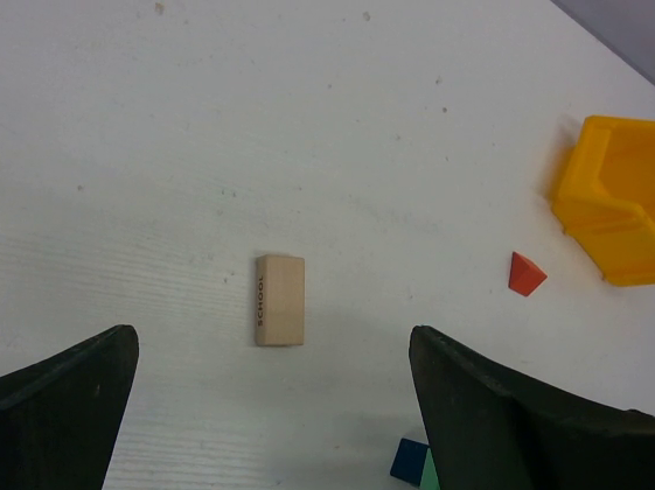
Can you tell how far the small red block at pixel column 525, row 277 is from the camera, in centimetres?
44.0 centimetres.
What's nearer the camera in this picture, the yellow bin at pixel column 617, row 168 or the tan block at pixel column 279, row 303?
The tan block.
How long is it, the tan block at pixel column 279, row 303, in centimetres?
5.8 centimetres.
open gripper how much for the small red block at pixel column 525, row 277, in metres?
0.032 metres.
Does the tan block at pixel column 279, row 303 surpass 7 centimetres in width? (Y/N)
N.
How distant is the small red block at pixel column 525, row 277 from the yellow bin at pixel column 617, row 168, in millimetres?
211 millimetres.
